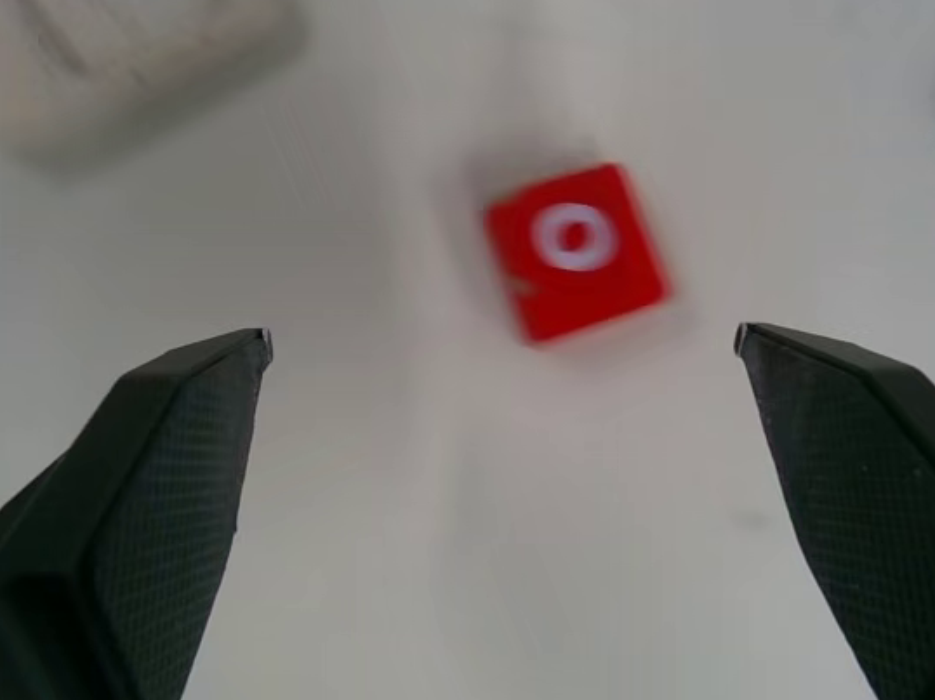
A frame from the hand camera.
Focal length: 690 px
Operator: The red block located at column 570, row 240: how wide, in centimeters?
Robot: It's about 3.3cm across.
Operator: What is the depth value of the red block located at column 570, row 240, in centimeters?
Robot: Maybe 15.2cm.
